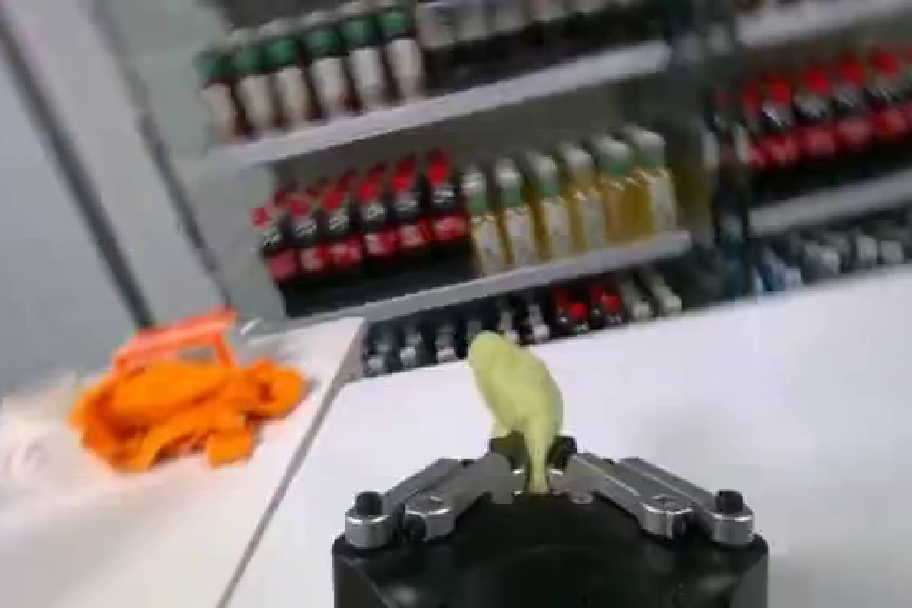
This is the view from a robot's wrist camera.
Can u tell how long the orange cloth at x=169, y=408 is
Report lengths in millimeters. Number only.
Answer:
241
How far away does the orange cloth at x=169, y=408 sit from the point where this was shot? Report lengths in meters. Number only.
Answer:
0.631
